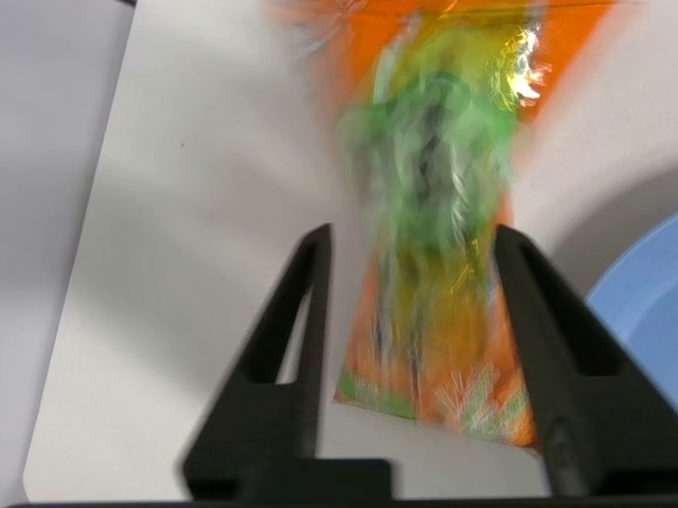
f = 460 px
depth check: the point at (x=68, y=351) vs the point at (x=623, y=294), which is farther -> The point at (x=68, y=351).
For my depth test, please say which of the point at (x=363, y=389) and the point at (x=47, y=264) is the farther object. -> The point at (x=47, y=264).
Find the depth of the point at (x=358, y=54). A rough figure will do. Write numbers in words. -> Twenty-two centimetres.
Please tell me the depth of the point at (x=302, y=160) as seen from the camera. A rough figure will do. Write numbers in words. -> Twenty-four centimetres.
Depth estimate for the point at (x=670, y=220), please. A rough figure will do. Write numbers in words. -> Sixteen centimetres.
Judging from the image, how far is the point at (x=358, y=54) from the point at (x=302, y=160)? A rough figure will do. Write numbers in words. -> Six centimetres.
